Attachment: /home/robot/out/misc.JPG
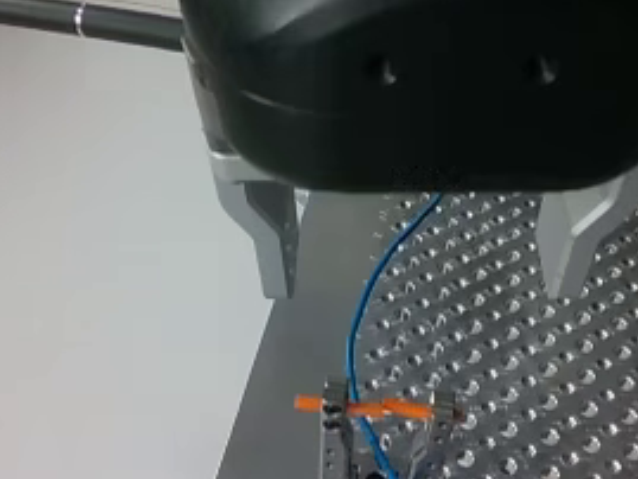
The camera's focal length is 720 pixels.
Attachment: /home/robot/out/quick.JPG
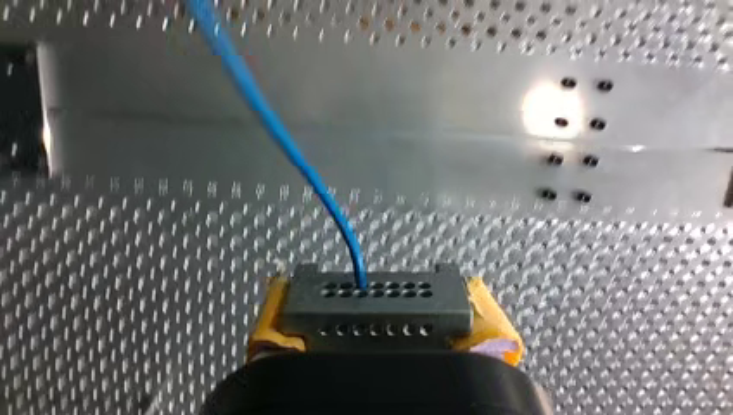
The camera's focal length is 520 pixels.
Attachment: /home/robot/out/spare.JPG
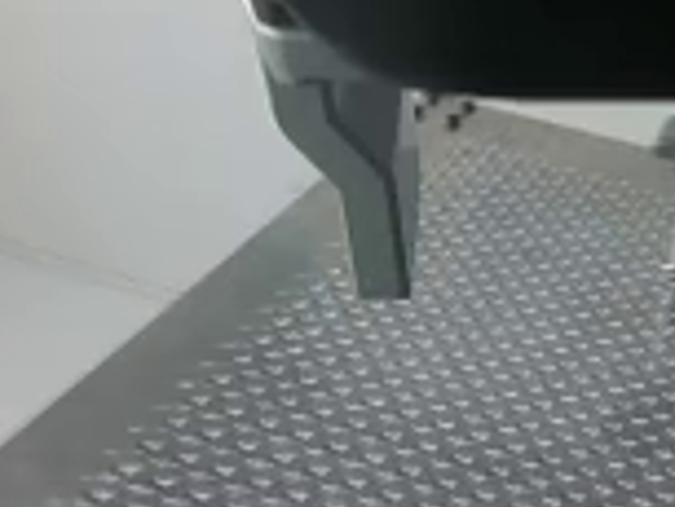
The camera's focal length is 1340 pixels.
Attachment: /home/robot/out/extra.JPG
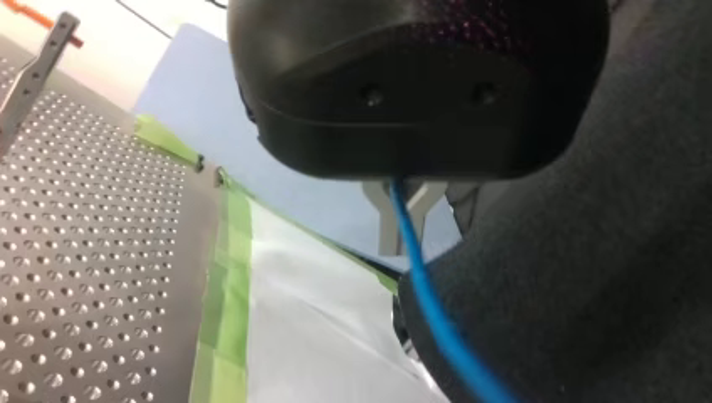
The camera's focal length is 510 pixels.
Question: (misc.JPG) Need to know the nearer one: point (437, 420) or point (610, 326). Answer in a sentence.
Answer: Point (437, 420) is closer.

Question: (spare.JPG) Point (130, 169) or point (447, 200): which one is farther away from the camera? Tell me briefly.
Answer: Point (130, 169).

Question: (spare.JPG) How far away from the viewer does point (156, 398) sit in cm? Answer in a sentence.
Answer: It's roughly 71.5 centimetres from the lens.

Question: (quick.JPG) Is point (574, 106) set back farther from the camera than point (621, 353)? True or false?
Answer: False.

